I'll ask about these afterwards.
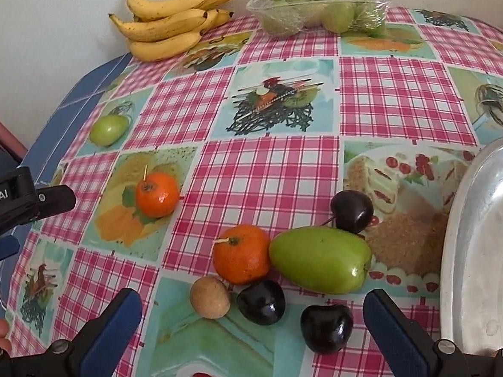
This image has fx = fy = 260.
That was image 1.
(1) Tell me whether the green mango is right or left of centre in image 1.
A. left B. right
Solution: B
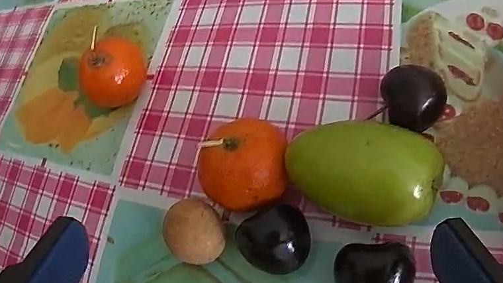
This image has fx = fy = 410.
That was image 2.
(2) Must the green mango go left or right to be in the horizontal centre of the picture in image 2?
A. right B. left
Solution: B
